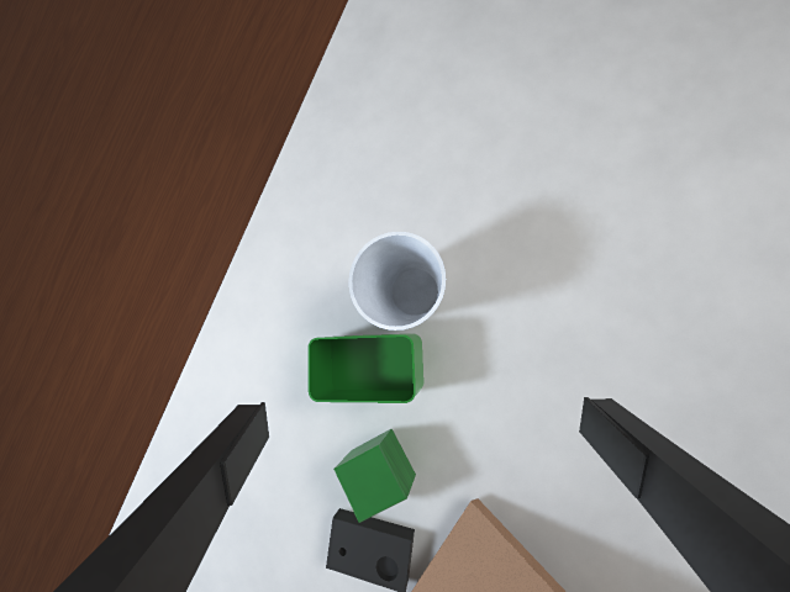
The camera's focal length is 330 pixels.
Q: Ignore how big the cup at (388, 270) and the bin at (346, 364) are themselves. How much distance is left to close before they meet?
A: ~1.0 cm
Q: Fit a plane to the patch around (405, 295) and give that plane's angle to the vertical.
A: ~90 degrees
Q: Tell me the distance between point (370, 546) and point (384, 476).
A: ~9.3 cm
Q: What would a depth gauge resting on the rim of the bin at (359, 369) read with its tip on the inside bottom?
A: ~5.3 cm
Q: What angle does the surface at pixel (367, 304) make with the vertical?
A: ~8 degrees
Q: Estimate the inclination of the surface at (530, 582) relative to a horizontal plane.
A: ~29 degrees
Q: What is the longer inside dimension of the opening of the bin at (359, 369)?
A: ~10.2 cm
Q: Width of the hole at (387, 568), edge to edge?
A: ~2.3 cm
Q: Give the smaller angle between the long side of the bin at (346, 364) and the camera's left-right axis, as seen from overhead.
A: ~2 degrees
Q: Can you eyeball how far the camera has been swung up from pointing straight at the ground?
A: ~14 degrees
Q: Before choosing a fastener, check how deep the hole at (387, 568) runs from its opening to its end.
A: ~0.7 cm
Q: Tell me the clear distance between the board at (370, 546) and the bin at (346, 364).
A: ~12.5 cm
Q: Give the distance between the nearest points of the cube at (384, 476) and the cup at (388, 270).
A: ~11.3 cm
